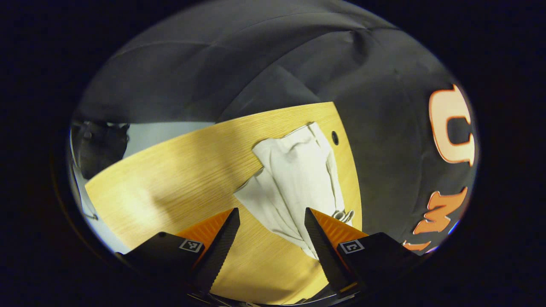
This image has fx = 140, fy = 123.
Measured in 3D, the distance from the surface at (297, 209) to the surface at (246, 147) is 15.2 cm.
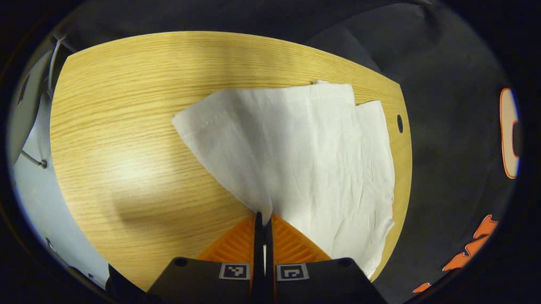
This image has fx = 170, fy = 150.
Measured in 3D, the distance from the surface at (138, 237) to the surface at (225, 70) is 21.9 cm.
